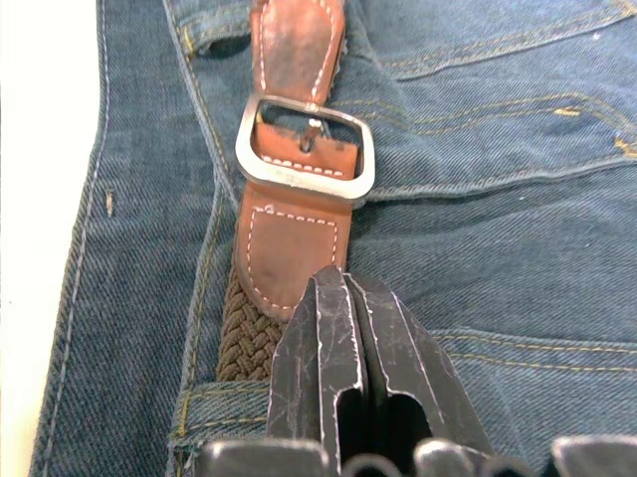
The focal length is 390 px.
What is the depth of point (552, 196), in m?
0.132
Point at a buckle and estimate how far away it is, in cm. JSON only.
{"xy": [257, 171], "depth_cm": 10.7}
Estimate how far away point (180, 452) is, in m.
0.085
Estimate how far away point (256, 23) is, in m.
0.130
